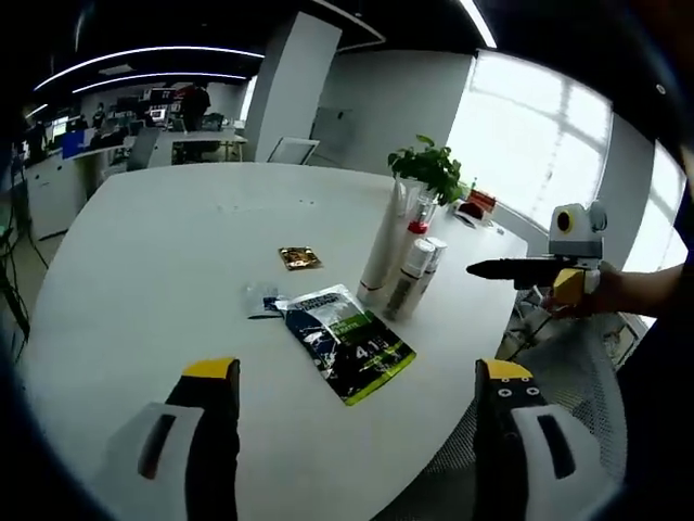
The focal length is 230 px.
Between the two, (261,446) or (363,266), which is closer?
(261,446)

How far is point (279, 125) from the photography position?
7.870 feet

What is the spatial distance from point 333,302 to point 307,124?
304.8 cm

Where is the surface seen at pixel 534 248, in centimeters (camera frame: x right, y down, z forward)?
(179.1, -11.7, 174.5)

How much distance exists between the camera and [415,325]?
331 millimetres

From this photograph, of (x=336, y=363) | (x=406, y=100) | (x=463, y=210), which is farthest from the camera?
(x=406, y=100)

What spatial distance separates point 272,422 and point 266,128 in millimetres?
2927

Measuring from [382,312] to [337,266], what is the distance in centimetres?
12.4

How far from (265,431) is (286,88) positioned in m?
3.071

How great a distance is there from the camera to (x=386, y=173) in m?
2.809

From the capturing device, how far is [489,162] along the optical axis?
1966mm

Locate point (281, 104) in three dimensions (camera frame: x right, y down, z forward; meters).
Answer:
(-0.865, -1.884, 2.232)

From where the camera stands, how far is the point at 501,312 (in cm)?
43.0

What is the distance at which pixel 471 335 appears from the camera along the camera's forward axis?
0.338 m

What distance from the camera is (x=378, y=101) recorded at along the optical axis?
8.558 feet

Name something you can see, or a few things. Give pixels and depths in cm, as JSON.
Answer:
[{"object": "white table", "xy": [163, 249], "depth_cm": 29.7}]

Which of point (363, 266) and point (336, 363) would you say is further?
point (363, 266)

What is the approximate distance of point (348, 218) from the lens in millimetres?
633
